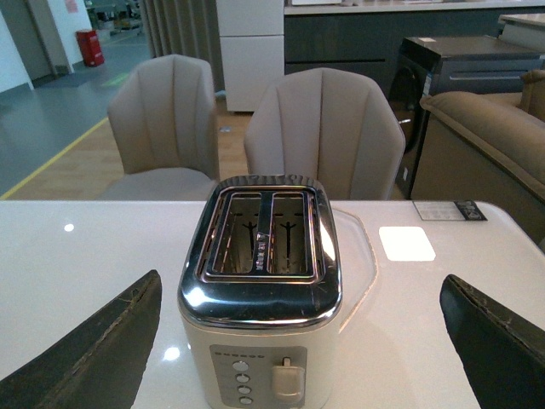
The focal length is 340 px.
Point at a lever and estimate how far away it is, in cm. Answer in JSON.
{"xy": [289, 380], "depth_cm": 29.9}
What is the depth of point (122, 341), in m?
0.077
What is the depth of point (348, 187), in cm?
119.7
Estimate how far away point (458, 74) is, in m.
1.756
